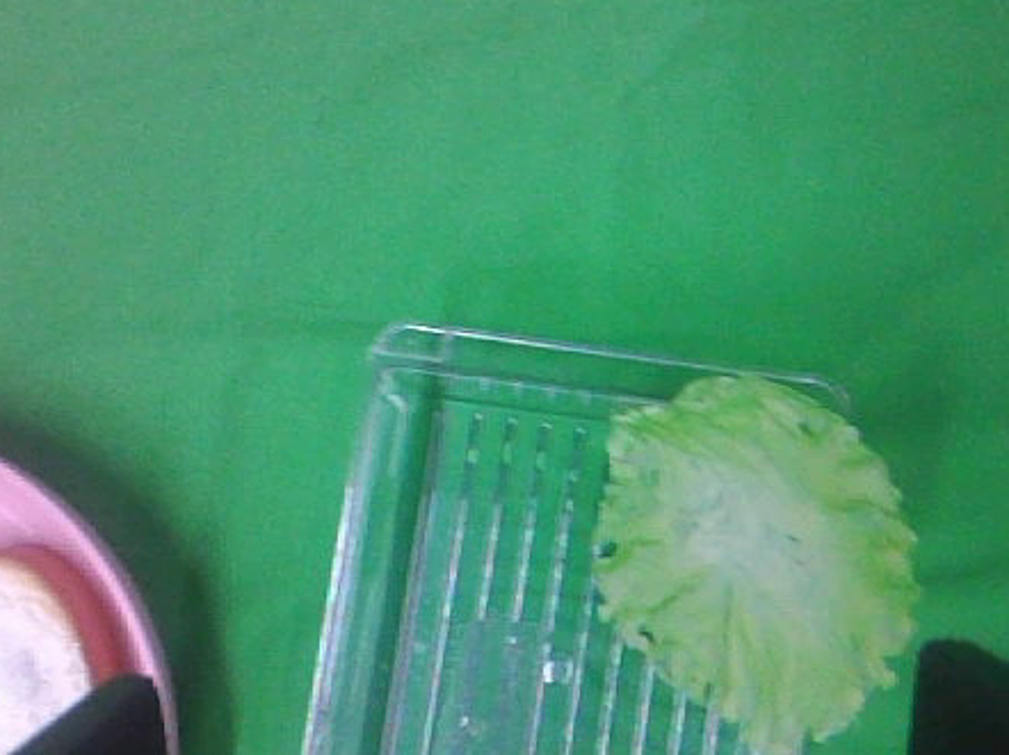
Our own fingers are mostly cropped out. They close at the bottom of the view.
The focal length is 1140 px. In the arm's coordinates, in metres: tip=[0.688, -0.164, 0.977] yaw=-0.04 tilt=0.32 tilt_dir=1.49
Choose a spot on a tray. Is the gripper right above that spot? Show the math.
Tray: at (485, 724)
Spot straight below the gripper: (490, 505)
Offset right in the image ≈ -0.001 m
Offset up in the image ≈ -0.068 m
Image right, in the arm's axes = (cos(yaw), sin(yaw)) = (cos(-0.04), sin(-0.04)) = (0.999, -0.040)
Image up, in the arm's axes = (-sin(yaw), cos(yaw)) = (0.040, 0.999)
Move = offset right · image right + offset up · image up = -0.001 · (0.999, -0.040) + (-0.068) · (0.040, 0.999) = (-0.004, -0.068) m
Target = tip + move = (0.688, -0.164) + (-0.004, -0.068) = (0.684, -0.232) m
Distance to move = √((-0.004)² + (-0.068)²) = 0.068 m
Lined up (within 0.02 m)? 0.068 ≥ 0.02, so no
